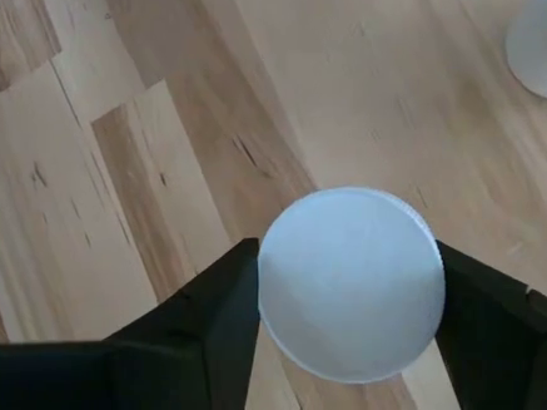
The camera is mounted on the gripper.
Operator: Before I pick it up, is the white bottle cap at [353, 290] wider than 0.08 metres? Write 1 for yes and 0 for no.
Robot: 0
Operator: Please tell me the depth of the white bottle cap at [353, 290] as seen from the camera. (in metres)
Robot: 0.09
